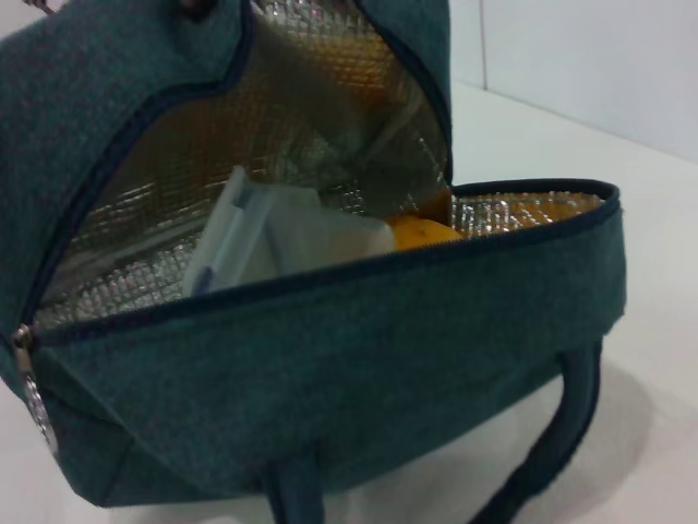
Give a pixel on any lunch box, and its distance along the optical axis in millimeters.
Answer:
(256,234), 253 mm
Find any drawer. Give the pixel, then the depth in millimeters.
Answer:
No drawer in view, so I can't say.
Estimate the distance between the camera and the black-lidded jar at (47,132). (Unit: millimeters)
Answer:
I can't answer that: there isn't a black-lidded jar in the photo.
